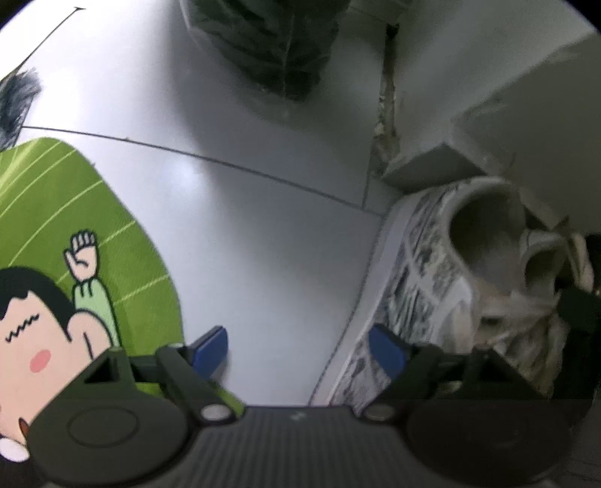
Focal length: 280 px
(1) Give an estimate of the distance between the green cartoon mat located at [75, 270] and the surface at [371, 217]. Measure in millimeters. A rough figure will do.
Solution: Approx. 214 millimetres
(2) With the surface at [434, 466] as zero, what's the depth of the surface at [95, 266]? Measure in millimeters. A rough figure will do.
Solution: Approx. 108 millimetres
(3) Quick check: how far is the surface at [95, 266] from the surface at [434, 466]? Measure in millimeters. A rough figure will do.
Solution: Approx. 191 millimetres
